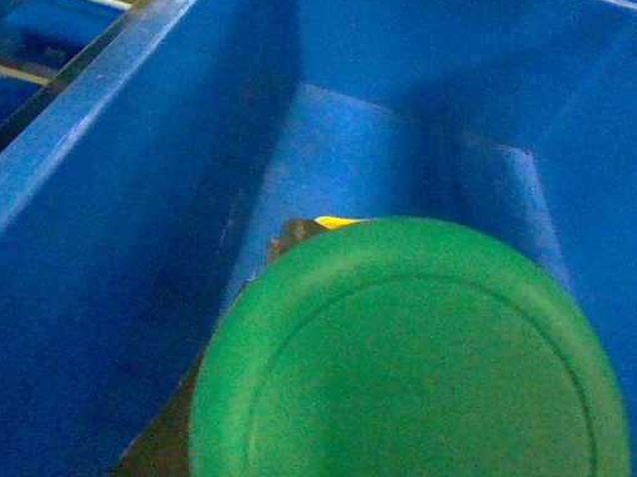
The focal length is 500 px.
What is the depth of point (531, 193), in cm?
48.4
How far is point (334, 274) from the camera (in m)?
0.071
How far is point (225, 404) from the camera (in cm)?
6.9
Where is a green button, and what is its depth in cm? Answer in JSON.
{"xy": [413, 356], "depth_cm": 6.8}
